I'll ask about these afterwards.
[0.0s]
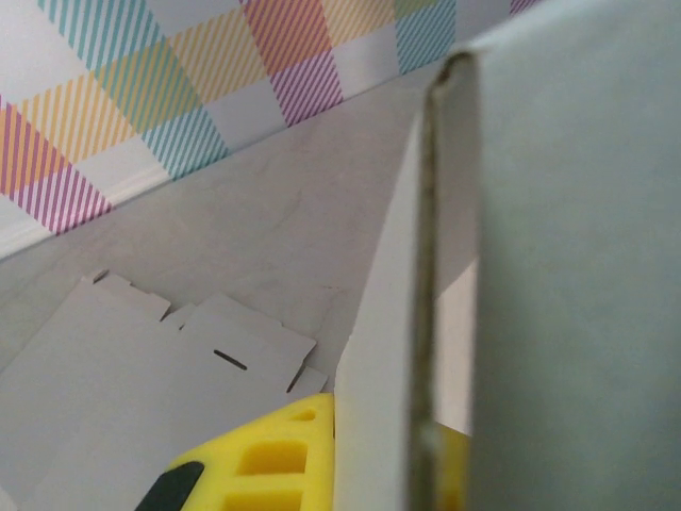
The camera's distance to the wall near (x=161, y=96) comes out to 483mm.
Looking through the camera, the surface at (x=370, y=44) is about 536mm away.
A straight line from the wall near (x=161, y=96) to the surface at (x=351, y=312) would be 333mm long.
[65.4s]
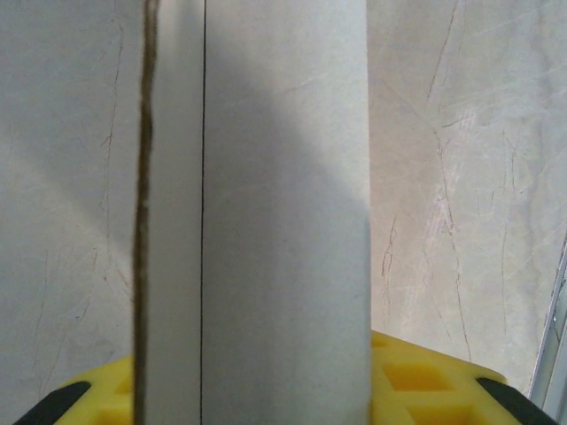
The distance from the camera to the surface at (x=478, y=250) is 186mm.
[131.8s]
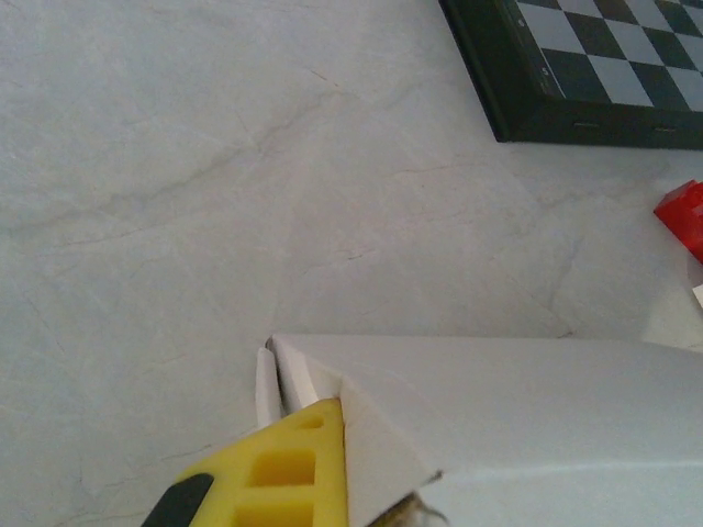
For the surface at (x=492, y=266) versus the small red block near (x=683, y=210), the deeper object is the small red block near (x=683, y=210).
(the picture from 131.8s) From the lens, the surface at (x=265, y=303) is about 184mm away.
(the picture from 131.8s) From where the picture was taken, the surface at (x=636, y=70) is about 290mm away.
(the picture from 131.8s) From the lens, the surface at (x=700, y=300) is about 272mm away.
